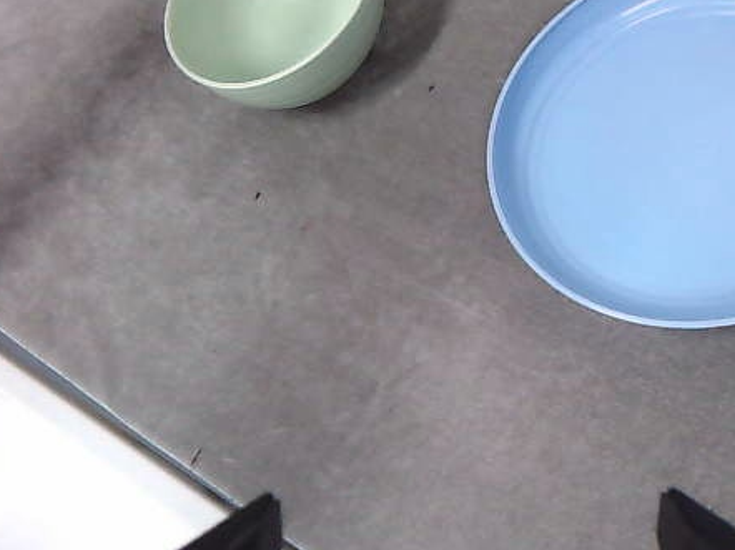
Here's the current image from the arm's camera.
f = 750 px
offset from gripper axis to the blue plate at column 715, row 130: 12.0 centimeters to the right, 3.3 centimeters up.
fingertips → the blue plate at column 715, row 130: 30.2 centimeters.
